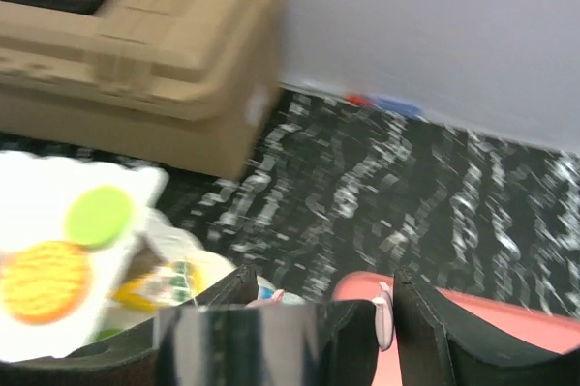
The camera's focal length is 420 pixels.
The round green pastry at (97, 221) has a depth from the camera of 25.4 centimeters.
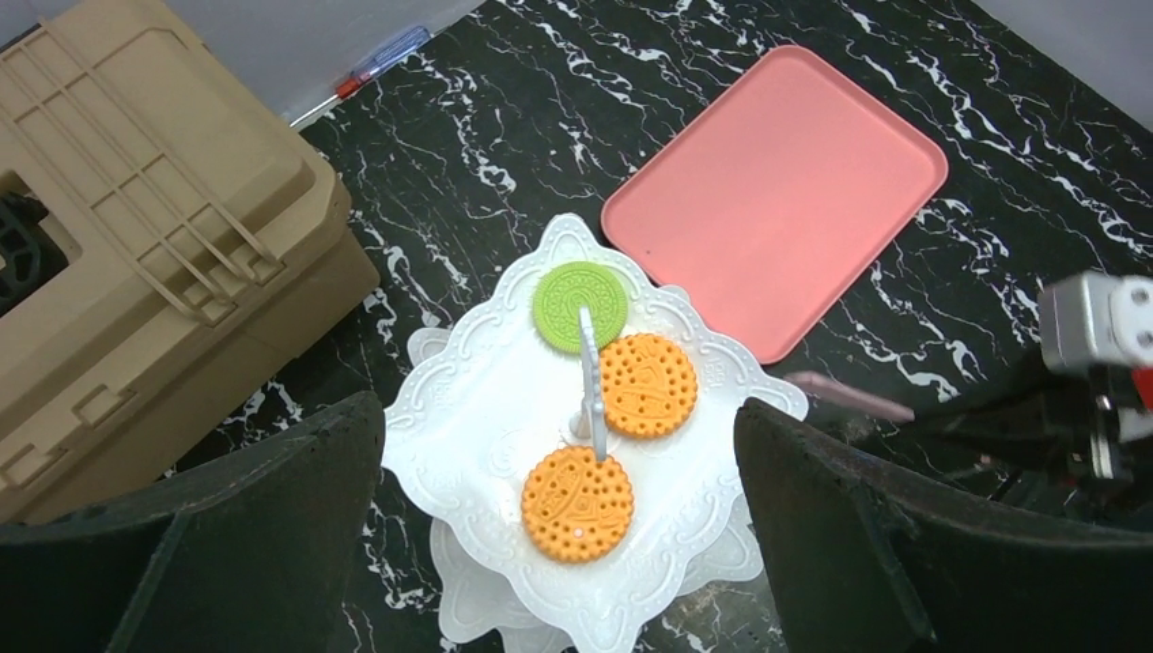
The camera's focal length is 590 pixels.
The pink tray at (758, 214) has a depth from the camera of 57.2 centimeters.
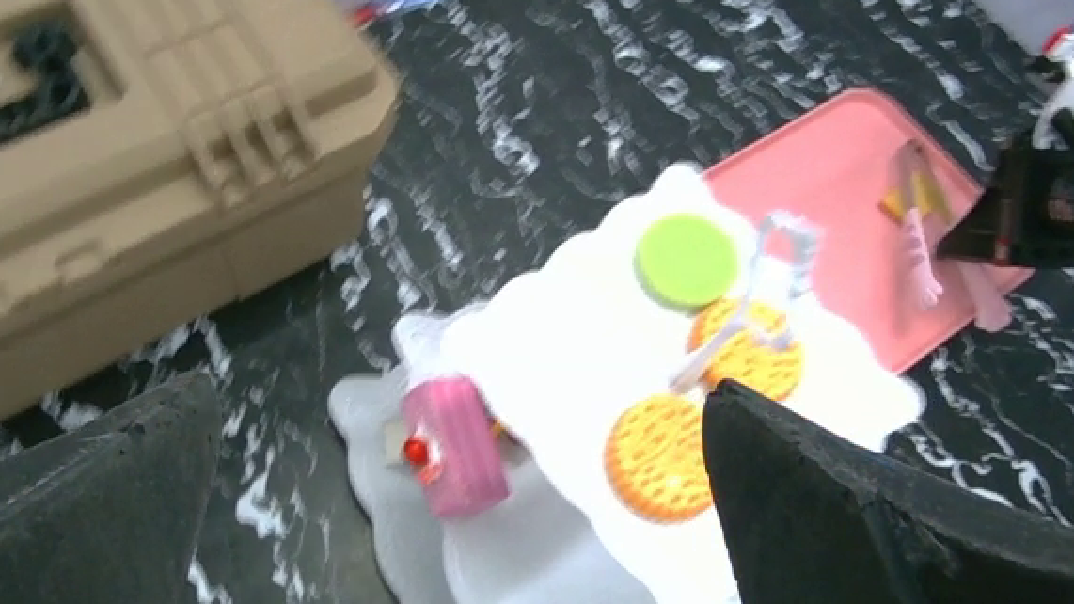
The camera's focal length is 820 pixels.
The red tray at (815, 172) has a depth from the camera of 70.8 centimeters.
